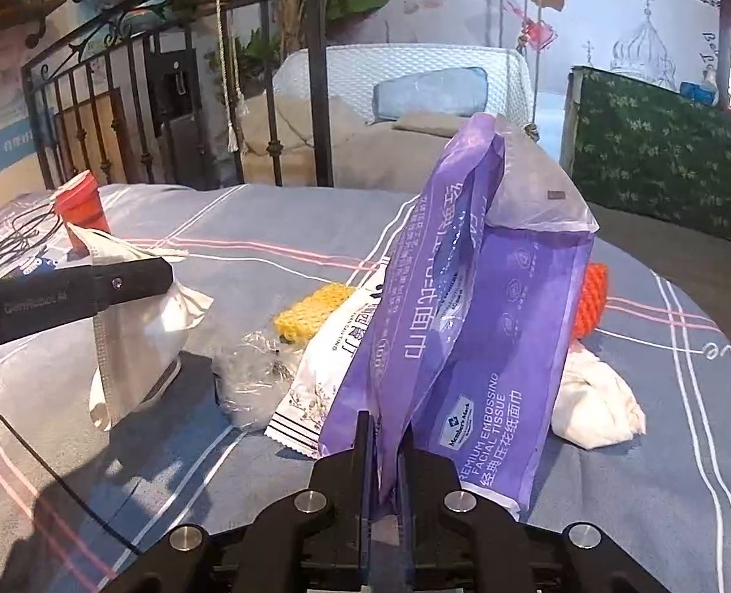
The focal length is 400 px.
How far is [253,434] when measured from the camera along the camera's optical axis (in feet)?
0.741

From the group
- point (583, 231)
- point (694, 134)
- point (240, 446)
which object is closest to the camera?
point (583, 231)

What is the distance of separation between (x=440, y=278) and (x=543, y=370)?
0.048 meters

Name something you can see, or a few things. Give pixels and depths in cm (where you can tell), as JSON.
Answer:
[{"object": "crumpled white tissue", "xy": [600, 400], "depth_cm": 21.2}, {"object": "clear plastic wrapper", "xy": [253, 374]}, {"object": "empty purple facial-tissue wrapper", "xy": [468, 321]}]

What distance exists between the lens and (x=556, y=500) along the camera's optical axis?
172 millimetres

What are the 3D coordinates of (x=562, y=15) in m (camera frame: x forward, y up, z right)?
(1.696, 1.659, 1.091)

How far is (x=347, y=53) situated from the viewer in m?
1.635

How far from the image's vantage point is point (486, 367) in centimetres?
12.4

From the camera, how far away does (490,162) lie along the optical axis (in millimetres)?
125

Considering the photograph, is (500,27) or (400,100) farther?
(500,27)

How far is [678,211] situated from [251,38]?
8.686ft

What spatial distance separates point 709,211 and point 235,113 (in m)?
2.278

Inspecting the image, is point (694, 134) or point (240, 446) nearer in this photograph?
point (240, 446)

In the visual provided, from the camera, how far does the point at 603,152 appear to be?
1718mm

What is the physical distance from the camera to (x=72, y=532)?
0.154m

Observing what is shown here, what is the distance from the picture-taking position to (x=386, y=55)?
5.222 feet

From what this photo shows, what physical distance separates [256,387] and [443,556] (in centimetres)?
17.4

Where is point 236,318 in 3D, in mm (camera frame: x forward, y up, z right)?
(330, -18, -110)
